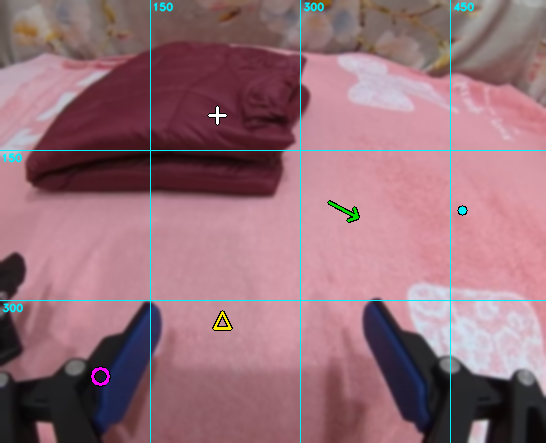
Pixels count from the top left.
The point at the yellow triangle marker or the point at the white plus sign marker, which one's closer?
point at the yellow triangle marker
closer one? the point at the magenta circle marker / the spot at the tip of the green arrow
point at the magenta circle marker
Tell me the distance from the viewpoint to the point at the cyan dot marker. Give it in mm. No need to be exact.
221
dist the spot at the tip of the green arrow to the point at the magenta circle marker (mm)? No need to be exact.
187
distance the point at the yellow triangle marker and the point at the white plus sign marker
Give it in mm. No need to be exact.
148
